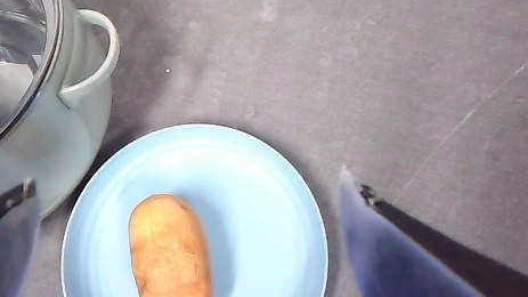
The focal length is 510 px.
Viewed from the camera, which direction does the orange-brown potato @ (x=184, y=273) move if it trades places with the handle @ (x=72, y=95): right or left?
A: left
B: right
A
Turn the photo upside down with a half-turn. Is the orange-brown potato then to the right or left of the handle?
A: left
B: right
A
